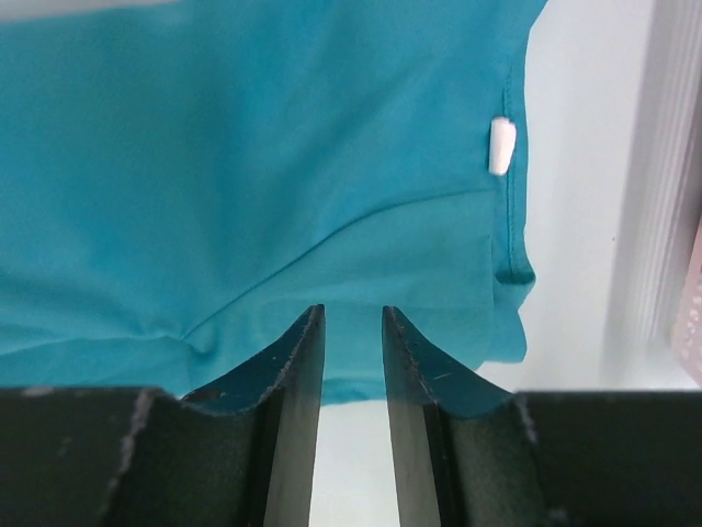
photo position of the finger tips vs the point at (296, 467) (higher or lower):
higher
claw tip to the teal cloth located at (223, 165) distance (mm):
95
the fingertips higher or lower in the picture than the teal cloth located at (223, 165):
lower
